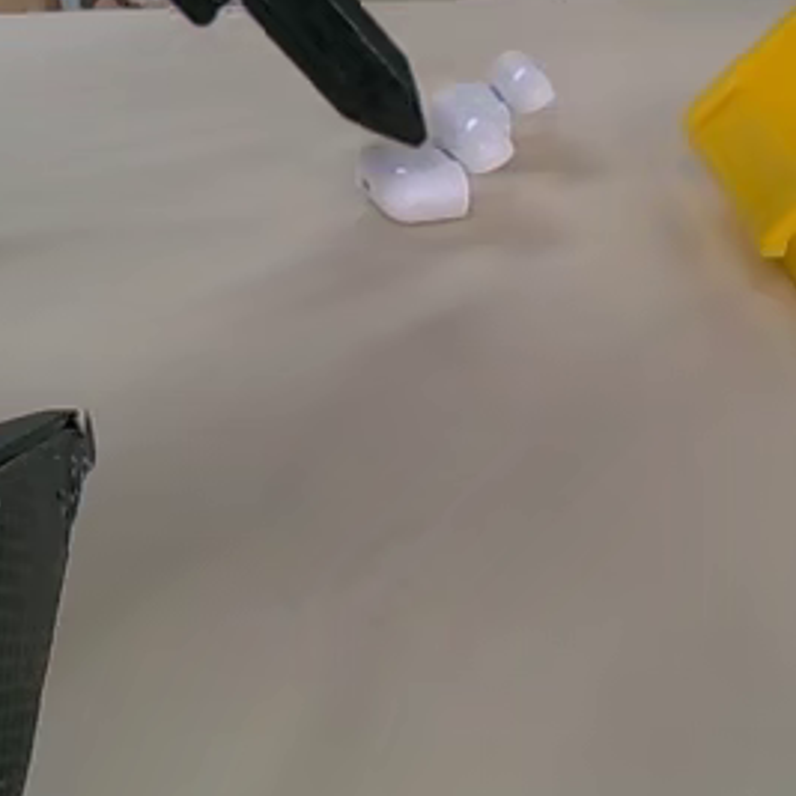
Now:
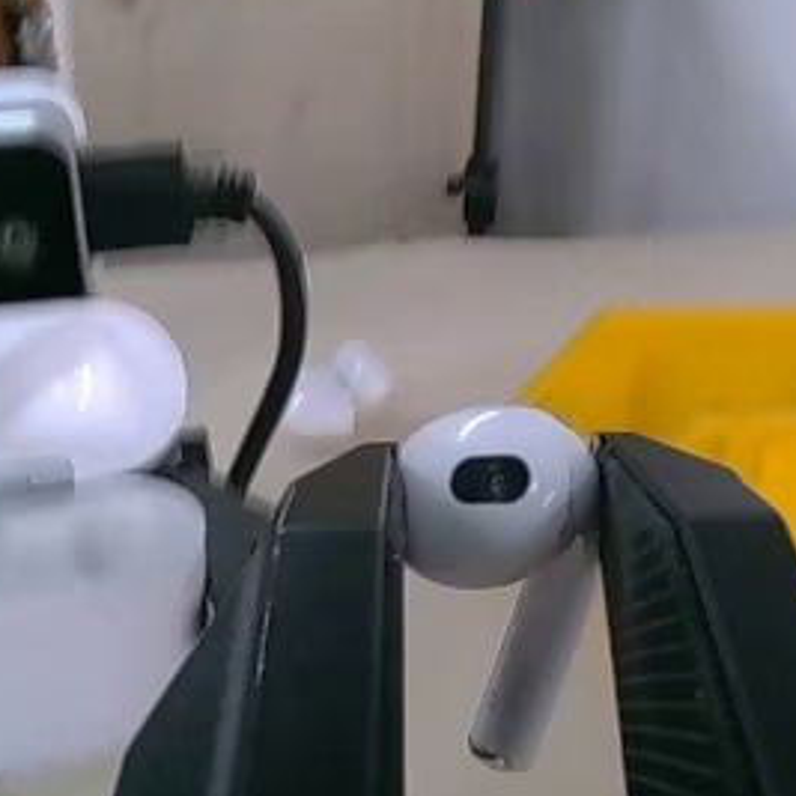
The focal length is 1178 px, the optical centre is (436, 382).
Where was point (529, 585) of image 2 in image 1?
on the gripper
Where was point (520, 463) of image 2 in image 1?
moved
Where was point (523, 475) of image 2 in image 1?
moved
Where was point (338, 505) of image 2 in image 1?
on the gripper
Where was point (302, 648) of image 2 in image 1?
on the gripper
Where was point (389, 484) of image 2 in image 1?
on the gripper
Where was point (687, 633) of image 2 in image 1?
on the gripper
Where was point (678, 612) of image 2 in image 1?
on the gripper
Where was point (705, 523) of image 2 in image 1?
on the gripper
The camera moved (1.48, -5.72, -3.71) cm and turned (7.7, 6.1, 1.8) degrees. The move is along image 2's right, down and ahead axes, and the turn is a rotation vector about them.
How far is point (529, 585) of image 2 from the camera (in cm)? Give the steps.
Match in image 1: it moves with the camera, so can't triangulate
Depth by eye ≈ 10.7 cm
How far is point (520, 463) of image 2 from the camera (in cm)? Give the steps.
Match in image 1: it moved, so can't triangulate
Depth by eye ≈ 9.8 cm
